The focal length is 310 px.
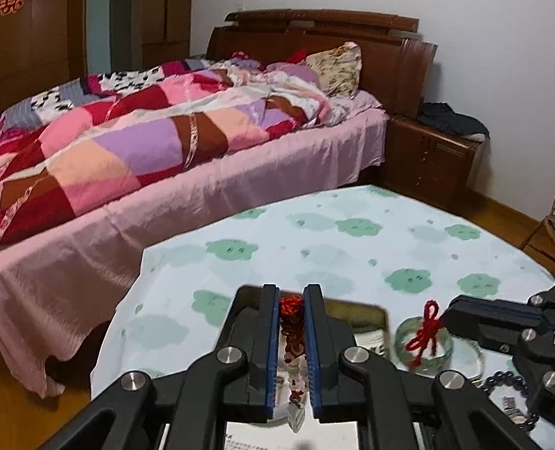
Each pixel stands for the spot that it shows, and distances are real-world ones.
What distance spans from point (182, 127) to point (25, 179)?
1.716 feet

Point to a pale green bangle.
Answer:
(425, 353)

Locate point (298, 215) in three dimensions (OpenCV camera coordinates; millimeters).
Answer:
(31, -14, 473)

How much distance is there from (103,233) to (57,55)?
269.4 cm

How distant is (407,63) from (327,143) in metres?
0.816

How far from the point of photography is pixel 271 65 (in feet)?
5.620

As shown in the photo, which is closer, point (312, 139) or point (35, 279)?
point (35, 279)

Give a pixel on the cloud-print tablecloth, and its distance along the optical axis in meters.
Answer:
(336,238), 0.433 meters

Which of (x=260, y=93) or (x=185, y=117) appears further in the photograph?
(x=260, y=93)

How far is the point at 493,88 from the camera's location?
54.67 inches

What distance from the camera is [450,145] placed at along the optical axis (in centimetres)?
139.4

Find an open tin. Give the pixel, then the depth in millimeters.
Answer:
[366, 314], 291 millimeters

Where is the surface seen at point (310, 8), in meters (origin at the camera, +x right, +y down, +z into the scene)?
(0.240, -1.668, 1.983)

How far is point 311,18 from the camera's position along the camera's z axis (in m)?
1.862

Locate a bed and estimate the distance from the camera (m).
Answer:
[182, 162], 0.902 m

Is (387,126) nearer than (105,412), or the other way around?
(105,412)

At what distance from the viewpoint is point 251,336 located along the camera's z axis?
0.092m

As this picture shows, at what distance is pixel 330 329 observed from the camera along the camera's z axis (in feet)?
0.313

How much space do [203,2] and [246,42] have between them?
1186mm

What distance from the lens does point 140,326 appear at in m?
0.289

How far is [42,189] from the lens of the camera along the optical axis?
633mm

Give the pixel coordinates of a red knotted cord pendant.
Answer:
[291,350]
